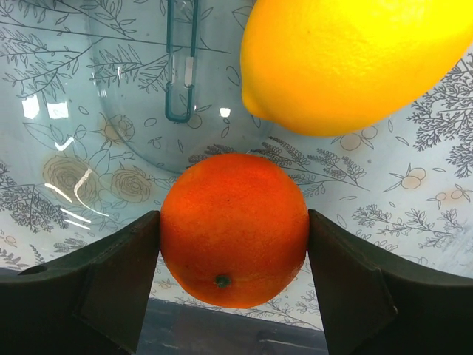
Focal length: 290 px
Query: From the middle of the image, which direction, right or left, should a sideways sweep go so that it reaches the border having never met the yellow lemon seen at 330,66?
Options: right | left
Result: left
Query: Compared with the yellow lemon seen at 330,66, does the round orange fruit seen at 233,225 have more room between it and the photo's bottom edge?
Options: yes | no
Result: no
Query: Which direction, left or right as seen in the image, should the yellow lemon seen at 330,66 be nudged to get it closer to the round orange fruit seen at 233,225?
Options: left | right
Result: left
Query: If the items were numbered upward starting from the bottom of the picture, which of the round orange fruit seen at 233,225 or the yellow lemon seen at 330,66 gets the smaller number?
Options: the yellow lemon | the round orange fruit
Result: the round orange fruit
